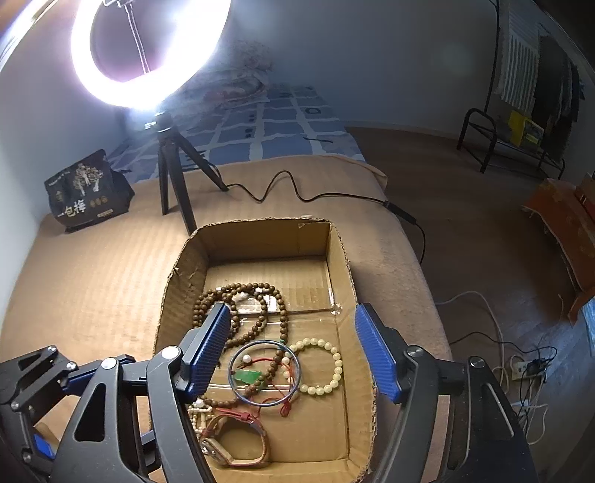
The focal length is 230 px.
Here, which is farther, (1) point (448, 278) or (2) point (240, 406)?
(1) point (448, 278)

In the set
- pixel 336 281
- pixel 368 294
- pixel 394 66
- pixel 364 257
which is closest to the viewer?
pixel 336 281

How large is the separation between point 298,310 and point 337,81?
155.3 cm

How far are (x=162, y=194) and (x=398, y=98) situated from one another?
1.658 metres

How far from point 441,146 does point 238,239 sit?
1700 mm

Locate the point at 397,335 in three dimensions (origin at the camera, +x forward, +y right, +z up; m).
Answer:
(0.085, 0.044, -0.038)

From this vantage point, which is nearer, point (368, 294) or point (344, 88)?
point (368, 294)

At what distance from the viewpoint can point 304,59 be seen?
3.613 feet

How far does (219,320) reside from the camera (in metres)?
0.101

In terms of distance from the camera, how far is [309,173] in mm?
435

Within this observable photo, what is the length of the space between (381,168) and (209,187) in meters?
0.940

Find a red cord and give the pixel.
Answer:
(284,410)

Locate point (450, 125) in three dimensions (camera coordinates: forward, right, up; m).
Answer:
(1.333, 1.273, 0.984)

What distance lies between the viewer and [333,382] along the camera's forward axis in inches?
7.30

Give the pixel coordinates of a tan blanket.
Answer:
(93, 282)

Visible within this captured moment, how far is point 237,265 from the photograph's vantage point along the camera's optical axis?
286 millimetres

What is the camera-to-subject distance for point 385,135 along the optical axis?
136.9 centimetres

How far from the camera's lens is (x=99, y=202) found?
354 mm

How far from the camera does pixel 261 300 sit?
0.246 metres
